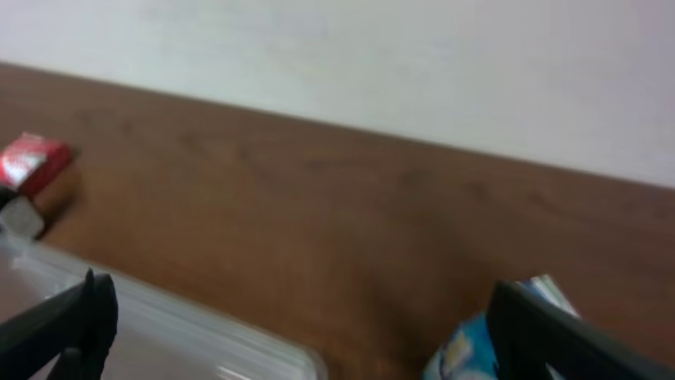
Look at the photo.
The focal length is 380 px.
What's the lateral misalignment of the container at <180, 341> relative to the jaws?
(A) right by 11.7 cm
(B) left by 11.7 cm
B
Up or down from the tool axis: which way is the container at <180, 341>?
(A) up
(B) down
B
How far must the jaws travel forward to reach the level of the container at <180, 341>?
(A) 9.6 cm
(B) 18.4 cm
B
